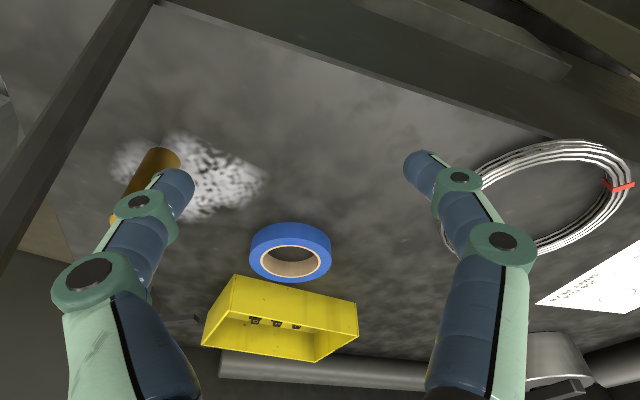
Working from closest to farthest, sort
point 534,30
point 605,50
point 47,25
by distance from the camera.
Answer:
point 47,25, point 605,50, point 534,30

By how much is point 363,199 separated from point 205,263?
26.2cm

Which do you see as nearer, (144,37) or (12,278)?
(144,37)

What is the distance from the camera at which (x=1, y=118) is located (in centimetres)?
104.7

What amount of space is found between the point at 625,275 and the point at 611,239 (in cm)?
13.8

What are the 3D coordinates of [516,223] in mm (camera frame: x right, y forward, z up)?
(261, 420, -31)

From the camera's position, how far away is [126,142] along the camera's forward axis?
1.030 feet

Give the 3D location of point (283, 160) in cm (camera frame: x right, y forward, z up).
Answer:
(-3.9, 33.5, 4.2)

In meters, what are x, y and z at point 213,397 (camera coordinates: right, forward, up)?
(-0.229, 0.682, -0.425)

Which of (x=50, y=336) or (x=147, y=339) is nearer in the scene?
(x=147, y=339)

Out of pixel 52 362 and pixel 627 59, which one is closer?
pixel 627 59

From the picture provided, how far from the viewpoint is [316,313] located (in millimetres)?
527

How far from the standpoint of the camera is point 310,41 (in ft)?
0.88

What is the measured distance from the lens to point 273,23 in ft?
0.88

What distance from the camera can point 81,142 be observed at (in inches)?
12.33

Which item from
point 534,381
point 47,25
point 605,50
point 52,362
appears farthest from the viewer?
point 52,362

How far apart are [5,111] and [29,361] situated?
147.9cm

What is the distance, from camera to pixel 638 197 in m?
0.39

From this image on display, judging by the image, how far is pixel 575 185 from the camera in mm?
370

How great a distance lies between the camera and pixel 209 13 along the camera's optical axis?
0.24 metres

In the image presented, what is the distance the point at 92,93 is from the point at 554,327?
88.1 cm

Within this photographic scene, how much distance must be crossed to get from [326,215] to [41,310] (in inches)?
92.21

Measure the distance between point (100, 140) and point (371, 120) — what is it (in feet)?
0.87
